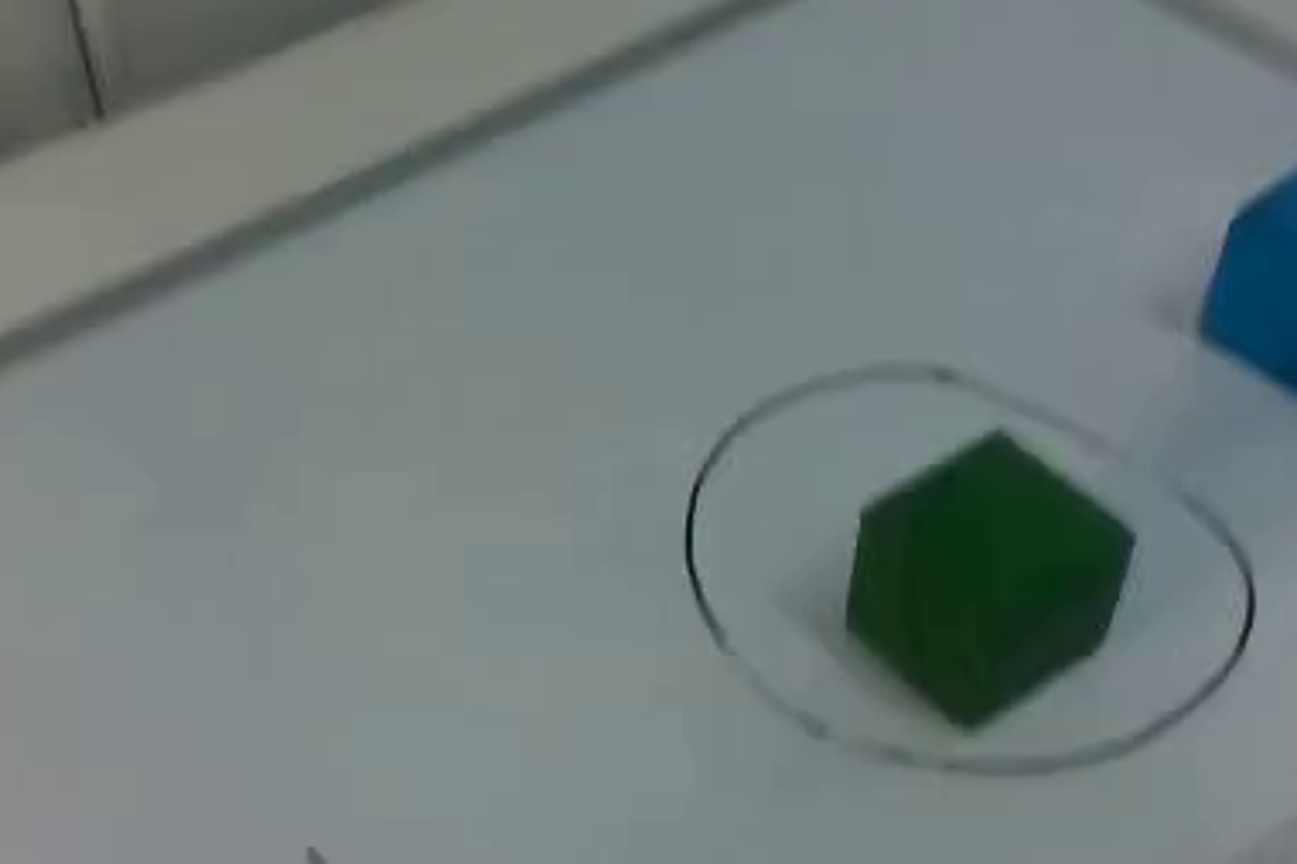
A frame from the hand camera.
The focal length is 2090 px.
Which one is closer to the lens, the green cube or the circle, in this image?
the green cube
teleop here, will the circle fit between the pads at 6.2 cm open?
nope
